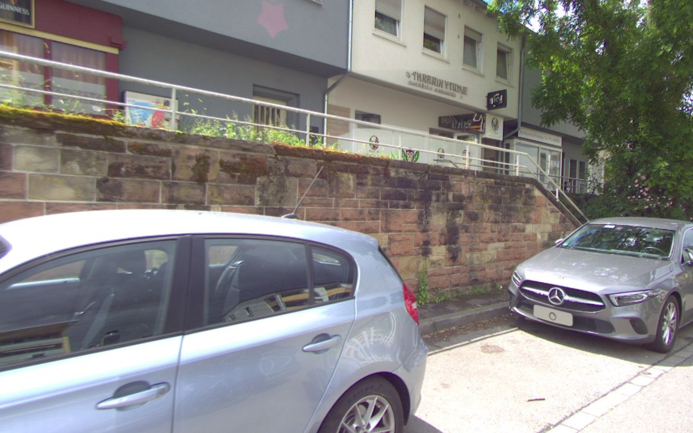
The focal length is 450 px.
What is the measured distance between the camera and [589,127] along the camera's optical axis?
13.4 m

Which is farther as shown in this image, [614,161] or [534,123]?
[534,123]

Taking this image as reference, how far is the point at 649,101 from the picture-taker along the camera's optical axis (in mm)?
11799

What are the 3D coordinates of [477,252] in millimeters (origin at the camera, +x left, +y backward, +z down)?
(-2075, -7103, 545)

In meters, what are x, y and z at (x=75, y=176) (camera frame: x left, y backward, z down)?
(2.18, -3.65, -0.31)

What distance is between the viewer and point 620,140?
41.7ft

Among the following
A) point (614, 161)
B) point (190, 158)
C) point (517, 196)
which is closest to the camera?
point (190, 158)

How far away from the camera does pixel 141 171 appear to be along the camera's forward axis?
3.95 metres

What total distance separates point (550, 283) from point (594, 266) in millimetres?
532

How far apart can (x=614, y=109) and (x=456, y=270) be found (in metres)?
9.04

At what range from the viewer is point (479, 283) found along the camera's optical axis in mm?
7186

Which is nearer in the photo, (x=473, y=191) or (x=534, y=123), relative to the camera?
(x=473, y=191)

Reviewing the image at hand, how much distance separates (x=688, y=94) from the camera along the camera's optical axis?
12.3 m

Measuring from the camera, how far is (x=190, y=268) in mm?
3155

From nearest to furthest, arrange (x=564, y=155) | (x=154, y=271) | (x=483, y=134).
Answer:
1. (x=154, y=271)
2. (x=483, y=134)
3. (x=564, y=155)

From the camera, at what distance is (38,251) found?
1.56 m

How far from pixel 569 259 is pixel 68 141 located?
17.8 feet

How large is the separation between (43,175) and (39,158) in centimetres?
12

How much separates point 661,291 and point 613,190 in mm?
9495

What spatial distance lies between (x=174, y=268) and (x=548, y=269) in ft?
13.9

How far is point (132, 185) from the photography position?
390 centimetres

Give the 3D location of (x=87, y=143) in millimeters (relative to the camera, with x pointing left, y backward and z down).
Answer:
(2114, -3697, -571)

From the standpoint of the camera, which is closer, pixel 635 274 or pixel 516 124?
pixel 635 274
